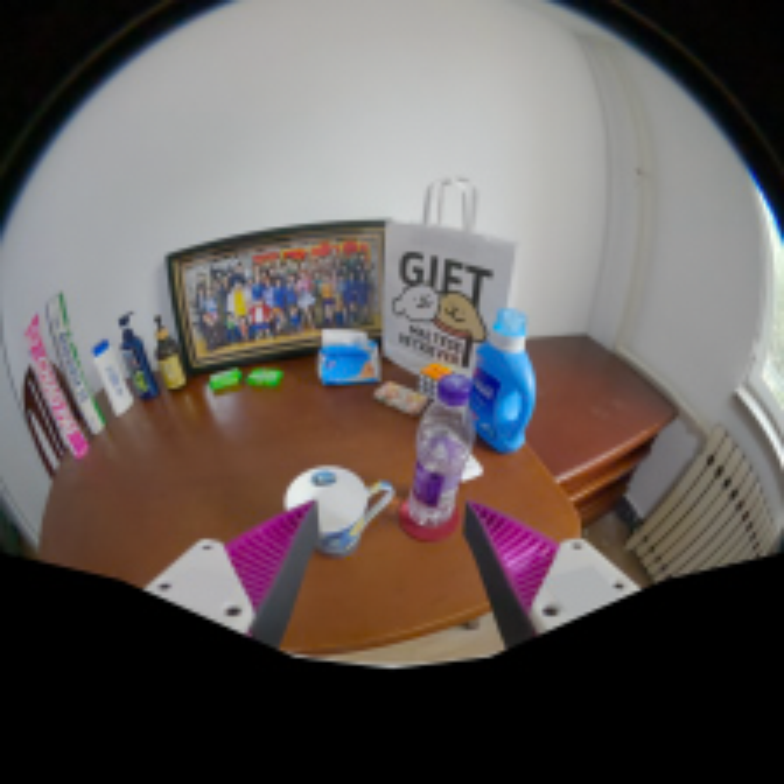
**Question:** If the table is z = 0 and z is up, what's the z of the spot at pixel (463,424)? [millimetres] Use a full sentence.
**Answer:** Relative to the table, the height of the spot at pixel (463,424) is 192 mm.

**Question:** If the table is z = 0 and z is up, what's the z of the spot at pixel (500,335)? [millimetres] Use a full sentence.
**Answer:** Measured up from the table, the spot at pixel (500,335) is at 205 mm.

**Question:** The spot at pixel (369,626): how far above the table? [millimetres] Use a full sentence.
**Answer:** Relative to the table, the height of the spot at pixel (369,626) is 0 mm.

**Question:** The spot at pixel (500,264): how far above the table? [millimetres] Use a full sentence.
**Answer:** Relative to the table, the height of the spot at pixel (500,264) is 299 mm.

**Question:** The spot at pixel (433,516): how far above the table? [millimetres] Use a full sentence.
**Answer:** Relative to the table, the height of the spot at pixel (433,516) is 38 mm.

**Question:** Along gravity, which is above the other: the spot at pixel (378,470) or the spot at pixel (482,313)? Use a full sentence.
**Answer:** Of the spot at pixel (378,470) and the spot at pixel (482,313), the spot at pixel (482,313) is higher.

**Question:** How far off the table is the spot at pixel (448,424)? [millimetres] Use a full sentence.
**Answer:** Relative to the table, the height of the spot at pixel (448,424) is 194 mm.

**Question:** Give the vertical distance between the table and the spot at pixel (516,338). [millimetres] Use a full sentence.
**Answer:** Relative to the table, the height of the spot at pixel (516,338) is 206 mm.

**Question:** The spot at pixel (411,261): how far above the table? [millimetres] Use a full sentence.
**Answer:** Relative to the table, the height of the spot at pixel (411,261) is 265 mm.

